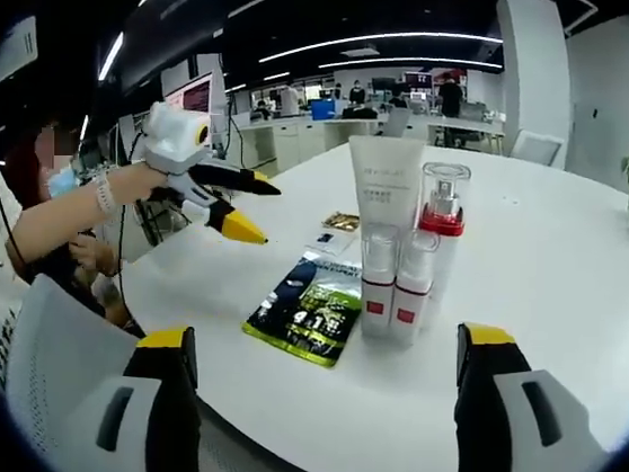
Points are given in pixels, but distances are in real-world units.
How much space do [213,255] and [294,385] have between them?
0.28 meters

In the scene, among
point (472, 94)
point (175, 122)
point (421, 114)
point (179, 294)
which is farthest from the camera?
point (472, 94)

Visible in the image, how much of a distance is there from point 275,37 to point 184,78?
1952 mm

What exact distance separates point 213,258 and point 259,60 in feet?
18.40

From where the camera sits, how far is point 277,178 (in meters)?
0.73

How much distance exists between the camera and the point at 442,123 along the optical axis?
6.617ft

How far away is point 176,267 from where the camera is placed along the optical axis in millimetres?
374

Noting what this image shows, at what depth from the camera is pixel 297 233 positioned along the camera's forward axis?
0.42m

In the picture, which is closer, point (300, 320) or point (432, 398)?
point (432, 398)

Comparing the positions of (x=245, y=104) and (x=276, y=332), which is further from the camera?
(x=245, y=104)

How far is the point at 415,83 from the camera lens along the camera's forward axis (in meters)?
3.80

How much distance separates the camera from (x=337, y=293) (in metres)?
0.28

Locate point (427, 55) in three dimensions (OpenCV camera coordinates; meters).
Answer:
(2.400, -3.874, 3.604)

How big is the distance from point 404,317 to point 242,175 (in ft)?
0.84

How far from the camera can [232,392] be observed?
18.3 centimetres

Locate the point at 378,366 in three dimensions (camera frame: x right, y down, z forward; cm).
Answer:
(5.8, 12.4, 19.4)

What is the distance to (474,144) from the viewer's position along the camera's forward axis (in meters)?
2.48

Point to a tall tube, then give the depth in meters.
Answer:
(384, 184), 0.175 meters

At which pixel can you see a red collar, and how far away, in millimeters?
[442, 217], 163 millimeters
